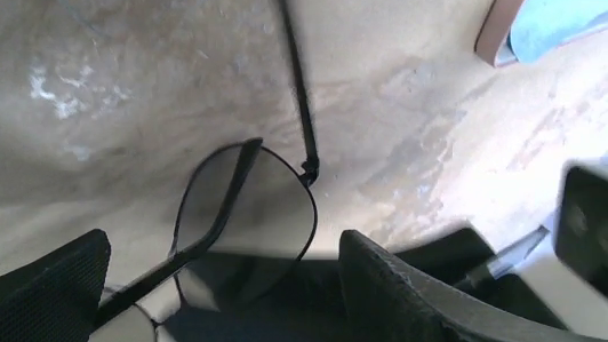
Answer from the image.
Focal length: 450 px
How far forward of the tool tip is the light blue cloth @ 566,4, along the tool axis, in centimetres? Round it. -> roughly 15 centimetres
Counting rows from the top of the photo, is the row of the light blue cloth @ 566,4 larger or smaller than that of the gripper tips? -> smaller
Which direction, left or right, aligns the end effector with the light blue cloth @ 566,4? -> right
